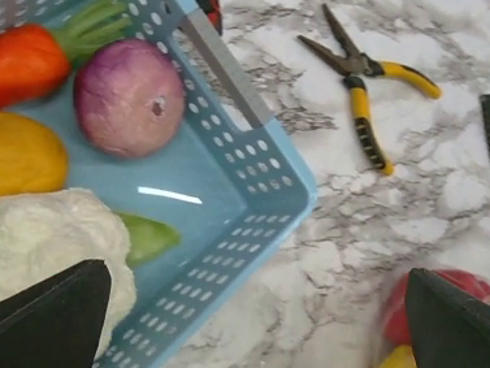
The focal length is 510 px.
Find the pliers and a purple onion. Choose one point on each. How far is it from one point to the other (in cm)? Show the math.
Pliers: at (360, 103), depth ~ 45.4 cm
Purple onion: at (128, 98), depth ~ 29.8 cm
Offset in the image plane ~ 16.6 cm
Depth offset = 45.4 - 29.8 = 15.6 cm
Straight-line distance = sqrt(offset in the image plane**2 + depth offset**2) = sqrt(16.6**2 + 15.6**2) = 22.8 cm
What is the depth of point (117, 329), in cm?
35.1
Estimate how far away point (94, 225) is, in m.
0.284
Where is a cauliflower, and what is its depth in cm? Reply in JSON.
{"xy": [24, 256], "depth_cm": 24.6}
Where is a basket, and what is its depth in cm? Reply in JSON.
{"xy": [245, 146], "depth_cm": 35.2}
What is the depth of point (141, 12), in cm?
32.7
